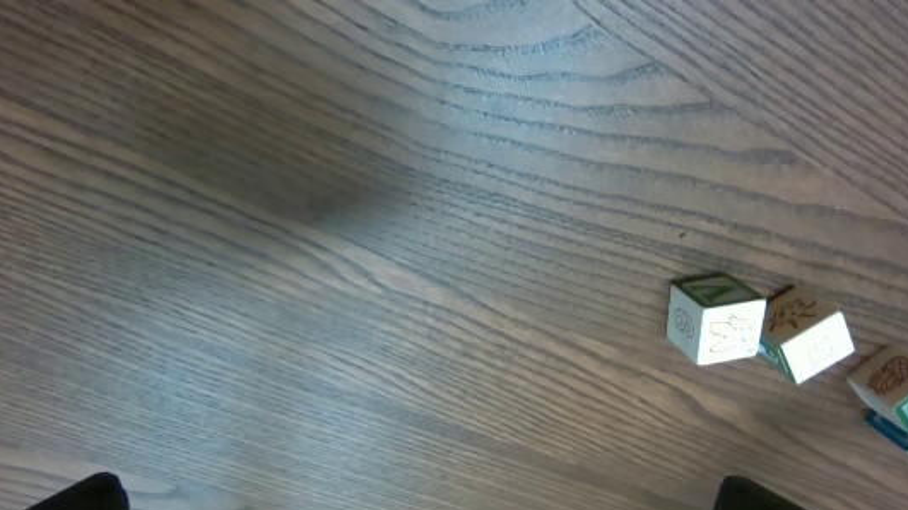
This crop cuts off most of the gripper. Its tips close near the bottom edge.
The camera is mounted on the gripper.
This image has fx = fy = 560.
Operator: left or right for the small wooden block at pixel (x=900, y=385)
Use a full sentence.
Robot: The side of the gripper that the small wooden block at pixel (x=900, y=385) is on is the right.
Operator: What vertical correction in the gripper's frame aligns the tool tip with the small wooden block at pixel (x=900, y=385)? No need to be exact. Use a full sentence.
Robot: For the arm to point straight at the small wooden block at pixel (x=900, y=385), its up/down shift in gripper coordinates is 9 cm down.
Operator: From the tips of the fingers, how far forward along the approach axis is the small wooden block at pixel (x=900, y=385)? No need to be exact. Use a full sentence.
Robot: Ignoring sideways offset, the small wooden block at pixel (x=900, y=385) is ahead of the fingertips along the approach axis by 17 cm.
